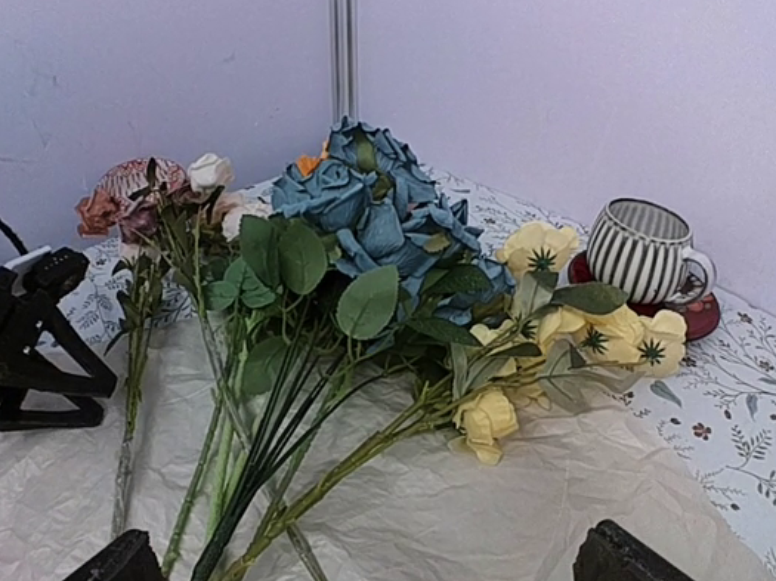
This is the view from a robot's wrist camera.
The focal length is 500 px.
Prompt: After spinning the image a full circle, would the mug at (642,253) lie right or left of centre?
Response: right

Prompt: As the camera sees it, are both 'the gripper isn't left of the mug at (642,253)' and 'the mug at (642,253) isn't right of the gripper' true?
Response: no

